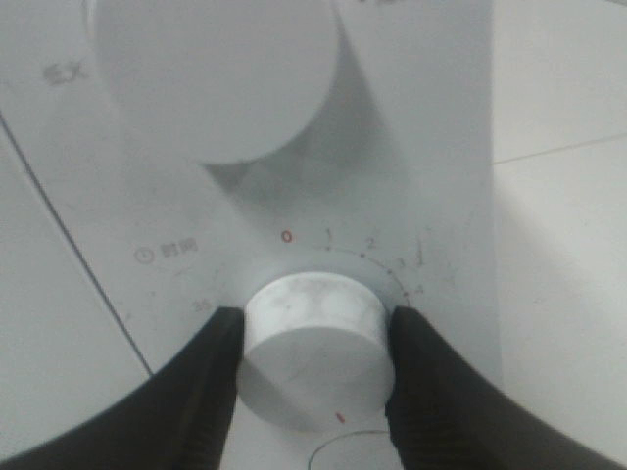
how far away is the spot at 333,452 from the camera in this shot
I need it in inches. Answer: 5.5 in
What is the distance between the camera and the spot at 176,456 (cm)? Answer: 7.9 cm
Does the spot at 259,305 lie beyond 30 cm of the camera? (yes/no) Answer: No
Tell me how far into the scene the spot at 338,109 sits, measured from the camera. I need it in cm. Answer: 9.4 cm
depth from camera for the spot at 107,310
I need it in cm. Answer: 11.8 cm
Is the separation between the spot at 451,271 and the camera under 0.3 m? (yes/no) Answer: Yes
